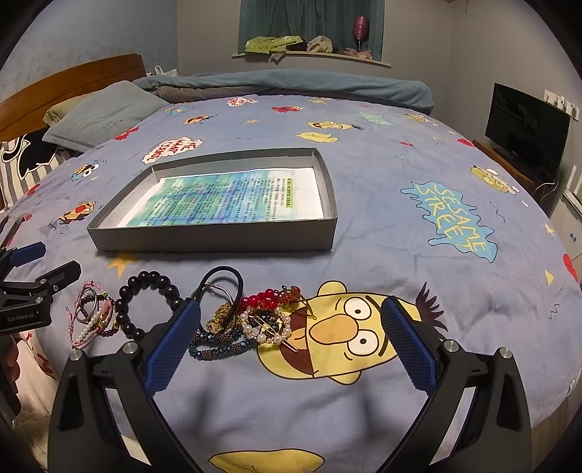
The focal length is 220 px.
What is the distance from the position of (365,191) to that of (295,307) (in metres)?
0.194

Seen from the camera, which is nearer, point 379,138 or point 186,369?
point 186,369

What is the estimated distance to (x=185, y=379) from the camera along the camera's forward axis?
137mm

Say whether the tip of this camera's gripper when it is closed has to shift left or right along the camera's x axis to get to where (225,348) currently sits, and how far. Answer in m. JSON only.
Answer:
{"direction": "left", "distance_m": 0.049}

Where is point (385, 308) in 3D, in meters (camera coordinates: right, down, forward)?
(0.048, 0.035, 0.100)

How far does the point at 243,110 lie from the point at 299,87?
0.472 metres

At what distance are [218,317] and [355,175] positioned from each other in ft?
0.909

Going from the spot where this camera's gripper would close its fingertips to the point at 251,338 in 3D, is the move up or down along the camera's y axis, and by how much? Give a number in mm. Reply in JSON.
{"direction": "down", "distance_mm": 40}

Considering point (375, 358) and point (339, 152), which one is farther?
point (339, 152)

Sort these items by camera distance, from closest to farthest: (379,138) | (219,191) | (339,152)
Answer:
(219,191) < (339,152) < (379,138)

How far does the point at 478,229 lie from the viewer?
23.8cm

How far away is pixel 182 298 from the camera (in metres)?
0.181

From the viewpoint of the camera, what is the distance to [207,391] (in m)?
0.131

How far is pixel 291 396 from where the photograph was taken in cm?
12.7

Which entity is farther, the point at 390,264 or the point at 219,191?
the point at 219,191

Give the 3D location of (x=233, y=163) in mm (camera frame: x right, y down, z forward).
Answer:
(-88, -120, 340)

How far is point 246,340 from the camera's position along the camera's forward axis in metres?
0.161

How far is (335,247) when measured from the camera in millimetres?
207

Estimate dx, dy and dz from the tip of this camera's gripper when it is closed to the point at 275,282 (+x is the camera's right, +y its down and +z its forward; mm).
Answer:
(-11, 1, 59)

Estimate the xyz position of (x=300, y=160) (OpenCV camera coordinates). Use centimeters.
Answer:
(2.0, -12.3, 33.7)

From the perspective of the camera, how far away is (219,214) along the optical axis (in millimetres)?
259

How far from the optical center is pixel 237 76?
1.009 meters

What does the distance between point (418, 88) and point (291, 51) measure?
147.1 cm

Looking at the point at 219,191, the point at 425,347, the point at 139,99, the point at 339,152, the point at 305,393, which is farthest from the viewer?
the point at 139,99

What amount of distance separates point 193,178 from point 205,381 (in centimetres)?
30.9

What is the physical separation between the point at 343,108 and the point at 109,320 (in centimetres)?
95.4

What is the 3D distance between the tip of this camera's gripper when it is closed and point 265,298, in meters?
0.049
